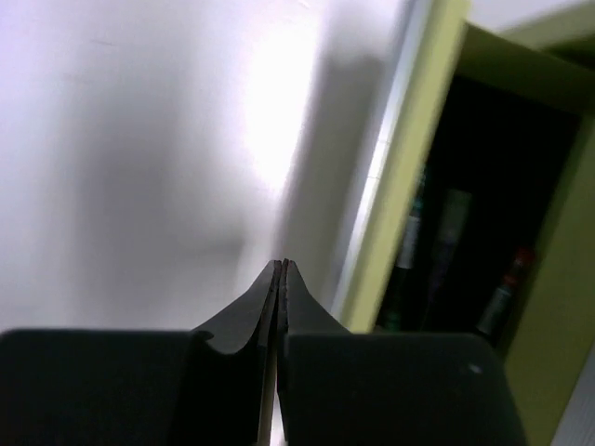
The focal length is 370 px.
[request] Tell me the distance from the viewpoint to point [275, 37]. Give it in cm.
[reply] about 18.8 centimeters
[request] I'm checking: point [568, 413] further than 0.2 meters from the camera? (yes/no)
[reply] no
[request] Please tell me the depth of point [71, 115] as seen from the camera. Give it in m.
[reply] about 0.177 meters
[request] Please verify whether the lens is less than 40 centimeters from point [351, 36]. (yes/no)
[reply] yes
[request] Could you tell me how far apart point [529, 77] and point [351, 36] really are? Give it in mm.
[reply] about 90 millimeters
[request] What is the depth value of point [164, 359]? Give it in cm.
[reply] about 3.2 centimeters
